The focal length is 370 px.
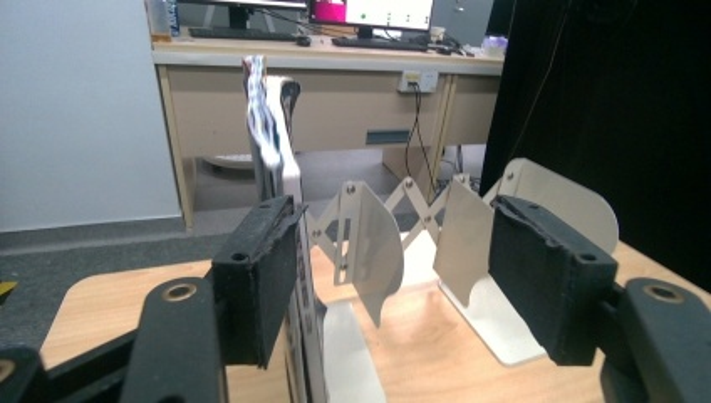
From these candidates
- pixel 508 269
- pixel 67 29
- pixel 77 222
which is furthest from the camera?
pixel 77 222

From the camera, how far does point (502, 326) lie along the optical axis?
0.419m

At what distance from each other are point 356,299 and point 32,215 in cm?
155.1

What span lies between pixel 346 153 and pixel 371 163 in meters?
0.212

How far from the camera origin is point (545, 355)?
1.280ft

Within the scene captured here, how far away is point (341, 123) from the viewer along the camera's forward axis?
1.597 metres

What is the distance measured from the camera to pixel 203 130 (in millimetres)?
1424

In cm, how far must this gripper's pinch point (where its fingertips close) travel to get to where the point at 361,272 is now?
30.5

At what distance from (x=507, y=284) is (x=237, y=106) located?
1471 mm

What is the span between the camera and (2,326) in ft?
3.581

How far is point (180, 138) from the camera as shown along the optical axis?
55.67 inches

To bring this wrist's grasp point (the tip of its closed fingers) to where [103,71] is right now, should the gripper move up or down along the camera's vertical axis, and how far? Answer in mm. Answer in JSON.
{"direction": "up", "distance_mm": 442}

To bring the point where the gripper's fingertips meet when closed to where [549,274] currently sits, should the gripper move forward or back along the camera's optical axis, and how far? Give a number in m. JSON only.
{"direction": "back", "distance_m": 0.038}

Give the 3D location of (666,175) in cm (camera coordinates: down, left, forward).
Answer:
(-8.5, -101.4, 117.9)

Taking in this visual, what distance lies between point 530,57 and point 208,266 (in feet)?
4.662

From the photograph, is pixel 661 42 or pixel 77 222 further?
pixel 77 222

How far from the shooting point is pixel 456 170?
2.140m

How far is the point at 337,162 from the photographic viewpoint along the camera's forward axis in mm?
2329

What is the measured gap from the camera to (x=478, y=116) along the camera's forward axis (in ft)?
5.954

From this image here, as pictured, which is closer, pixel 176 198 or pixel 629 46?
pixel 629 46

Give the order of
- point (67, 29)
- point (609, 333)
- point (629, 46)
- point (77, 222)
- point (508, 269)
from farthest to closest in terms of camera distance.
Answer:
point (77, 222) > point (629, 46) > point (67, 29) > point (508, 269) > point (609, 333)

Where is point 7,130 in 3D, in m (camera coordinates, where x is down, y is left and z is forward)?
(-0.238, 1.165, 1.208)

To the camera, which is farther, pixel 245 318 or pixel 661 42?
pixel 661 42

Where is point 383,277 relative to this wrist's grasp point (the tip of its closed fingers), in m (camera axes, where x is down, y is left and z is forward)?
(0.067, -0.017, 0.241)

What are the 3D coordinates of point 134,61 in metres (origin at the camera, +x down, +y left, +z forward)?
(-0.472, 0.746, 1.217)

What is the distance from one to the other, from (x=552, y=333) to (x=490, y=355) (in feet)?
1.167

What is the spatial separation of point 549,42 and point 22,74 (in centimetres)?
178.1
